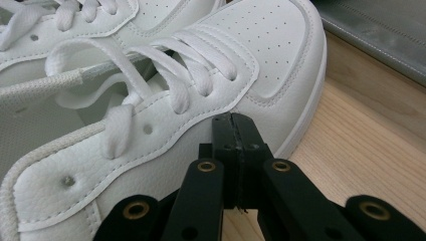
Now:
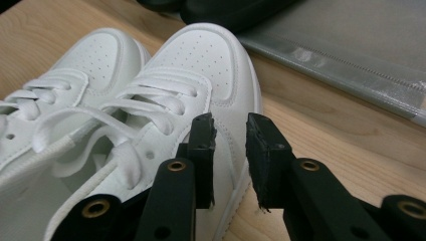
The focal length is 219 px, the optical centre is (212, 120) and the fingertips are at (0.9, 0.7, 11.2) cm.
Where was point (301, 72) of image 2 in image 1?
[381, 60]
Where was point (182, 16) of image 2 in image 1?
out of view
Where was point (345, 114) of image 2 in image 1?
out of view
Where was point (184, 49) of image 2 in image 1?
[251, 15]
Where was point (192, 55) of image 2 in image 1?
[256, 27]
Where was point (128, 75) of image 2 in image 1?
[182, 25]
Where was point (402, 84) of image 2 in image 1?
out of view
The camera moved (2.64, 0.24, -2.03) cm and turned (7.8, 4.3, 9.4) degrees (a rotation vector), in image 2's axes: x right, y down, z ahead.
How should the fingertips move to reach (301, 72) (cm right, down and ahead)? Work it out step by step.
In image 1: (381, 60)
Lens distortion: small
Without the rotation = (381, 60) rotated by (-7.8, -4.3, -9.4) degrees = (343, 70)
Disparity in x = 343 − 301 = 42 px
Pixels from centre = 343 − 212 = 131 px
Depth = (focal length × move right − pixels from centre × move ahead) / disparity = (219 × 2.64 − 131 × (-2.03)) / 42 = (578.16 − (-265.93)) / 42 = 844.09 / 42 = 20.1 cm
Right of the camera = (x − centre x) × depth / focal length = (301 − 212) × 20.1 / 219 = 8.2 cm
Down from the camera = (y − centre y) × depth / focal length = (72 − 120) × 20.1 / 219 = -4.4 cm
From the fingertips = (right, down, depth) − fingertips = (8.2, -4.4, 20.1) − (0.9, 0.7, 11.2) = (7.3, -5.1, 8.9) cm
If I closed now, would that point be between the fingertips? no
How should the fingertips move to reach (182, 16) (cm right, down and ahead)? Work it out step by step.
In image 1: out of view, so can't triangulate
Depth ≈ 23.4 cm
Right of the camera = (x − centre x) × depth / focal length = (182 − 212) × 23.4 / 219 = -3.2 cm
Down from the camera = (y − centre y) × depth / focal length = (16 − 120) × 23.4 / 219 = -11.1 cm
From the fingertips = (right, down, depth) − fingertips = (-3.2, -11.1, 23.4) − (0.9, 0.7, 11.2) = (-4.1, -11.8, 12.2) cm
If I closed now, would that point be between the fingertips? no
